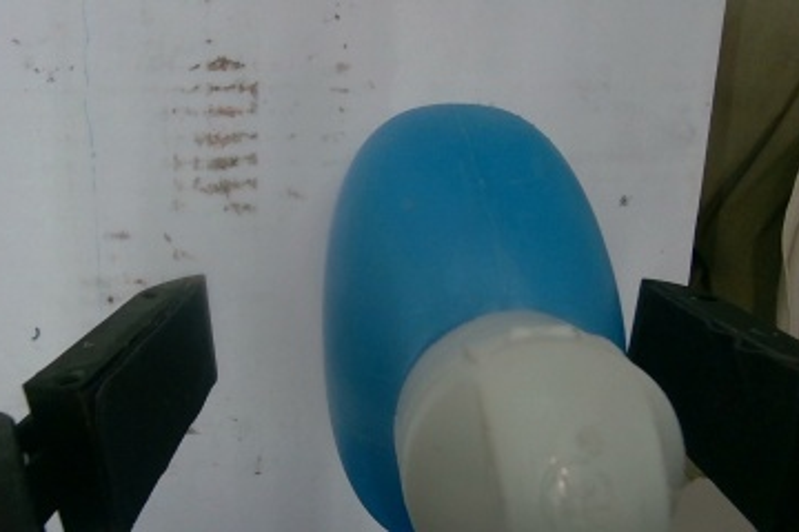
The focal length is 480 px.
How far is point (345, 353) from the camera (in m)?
0.08
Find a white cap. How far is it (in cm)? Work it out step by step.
Position in the image: (538, 435)
Endpoints: (396, 422), (675, 422)
Size in the image = 675 - 396 = 279 px
True size ≈ 2.7 cm
Distance = focal length · true size / size in the image = 480 · 2.7 / 279 = 4.6 cm
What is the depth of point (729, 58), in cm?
32.8
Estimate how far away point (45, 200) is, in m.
0.23
